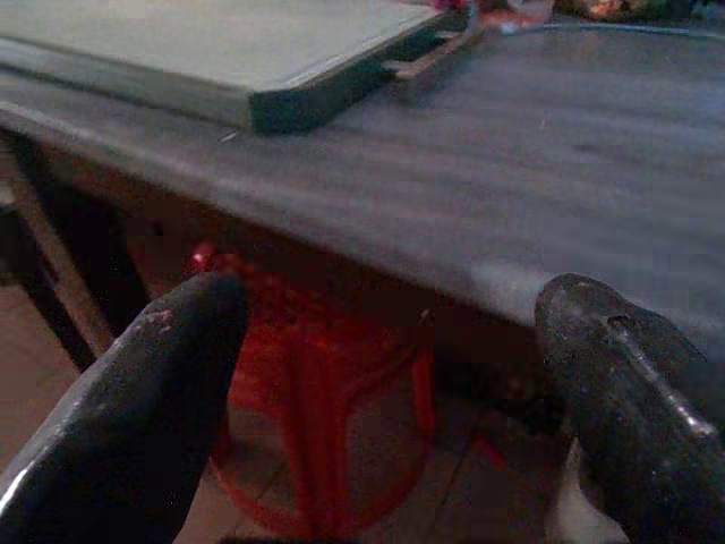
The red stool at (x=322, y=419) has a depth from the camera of 0.513 m.
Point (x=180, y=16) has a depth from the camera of 0.364 m.
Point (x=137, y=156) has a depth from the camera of 0.235 m.
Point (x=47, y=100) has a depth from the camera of 0.283 m.
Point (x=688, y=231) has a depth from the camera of 0.173 m.
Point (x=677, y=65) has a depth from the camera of 0.330 m.
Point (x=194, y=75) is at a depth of 0.252 m.
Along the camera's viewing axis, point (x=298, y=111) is 0.239 m out.
